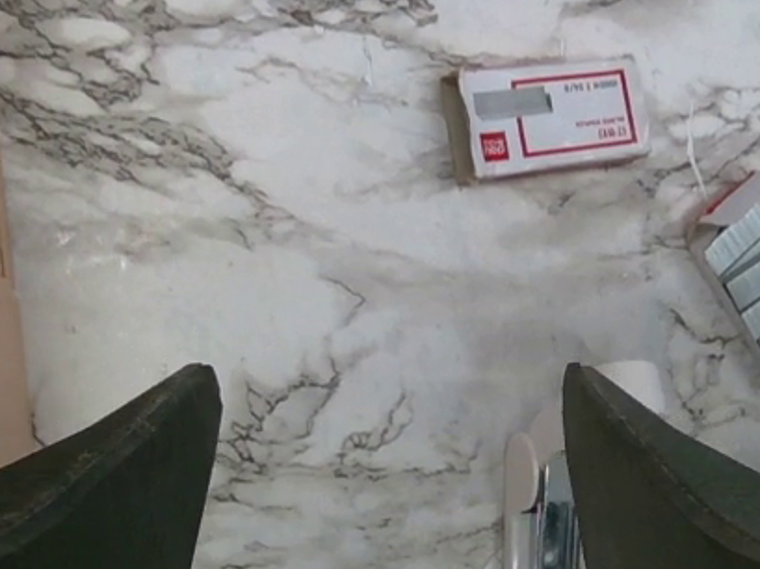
> Check whether the width of the red-and-white box @ <543, 118> is under 2 cm.
Options: No | Yes
No
> How much length does the red-and-white box @ <543, 118> have?
Options: 21.8 cm | 7.0 cm | 12.3 cm | 38.4 cm
7.0 cm
> Quick one: depth of the red-and-white box @ <543, 118>?
Options: 15.8 cm | 27.7 cm | 48.6 cm | 85.0 cm
27.7 cm
